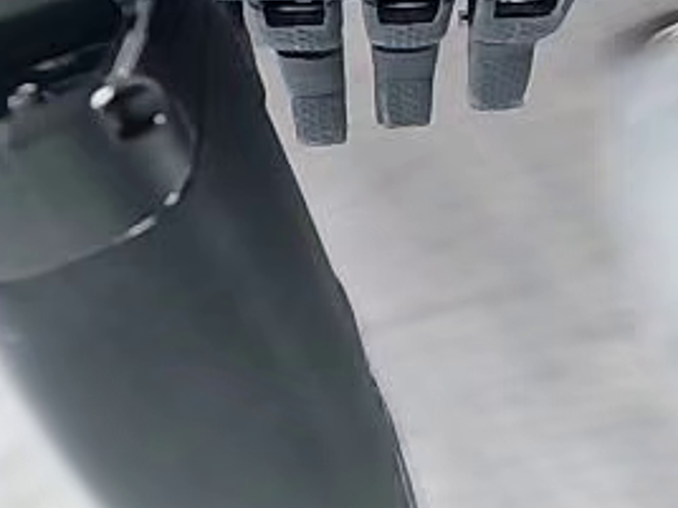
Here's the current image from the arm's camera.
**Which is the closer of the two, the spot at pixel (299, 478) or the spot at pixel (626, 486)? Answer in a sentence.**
It looks like the spot at pixel (299, 478) is nearer.

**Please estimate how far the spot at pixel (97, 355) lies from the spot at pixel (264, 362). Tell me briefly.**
About 1.5 cm apart.

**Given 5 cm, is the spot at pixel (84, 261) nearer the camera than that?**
Nope.

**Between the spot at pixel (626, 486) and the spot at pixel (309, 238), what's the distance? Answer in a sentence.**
They're about 66.6 cm apart.

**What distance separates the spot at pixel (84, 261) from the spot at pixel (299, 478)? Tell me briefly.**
~3.2 cm

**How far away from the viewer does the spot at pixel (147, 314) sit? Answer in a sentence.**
I'd estimate 6.9 cm.

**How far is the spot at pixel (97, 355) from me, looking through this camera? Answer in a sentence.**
It's about 7.0 cm away.

